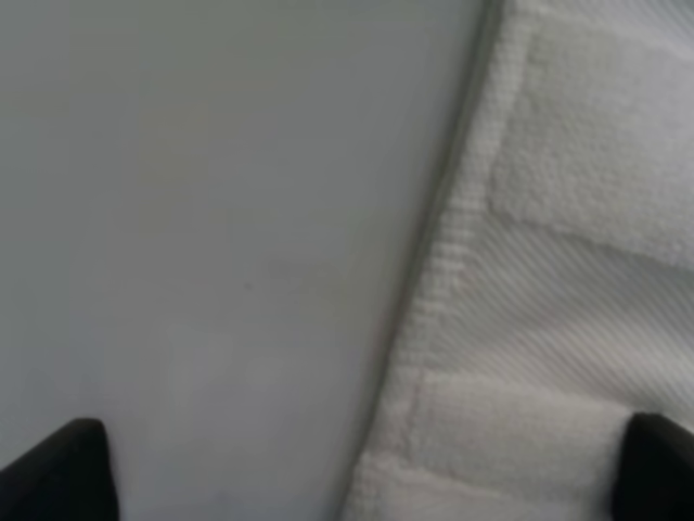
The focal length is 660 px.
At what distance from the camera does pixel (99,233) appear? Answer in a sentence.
Pixel (99,233) is at a depth of 0.107 m.
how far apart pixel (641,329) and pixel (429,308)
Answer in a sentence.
A string stretched from pixel (641,329) to pixel (429,308) would measure 0.033 m.
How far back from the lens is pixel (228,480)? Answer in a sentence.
The range from the camera to pixel (228,480) is 0.120 m.
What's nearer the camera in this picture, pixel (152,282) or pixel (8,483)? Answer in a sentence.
The nearer to the camera, of pixel (152,282) and pixel (8,483), is pixel (8,483).
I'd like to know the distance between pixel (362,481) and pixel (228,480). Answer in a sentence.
The direct distance between pixel (362,481) and pixel (228,480) works out to 0.025 m.
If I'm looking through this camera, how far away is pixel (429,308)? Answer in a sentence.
Pixel (429,308) appears at a camera distance of 0.105 m.
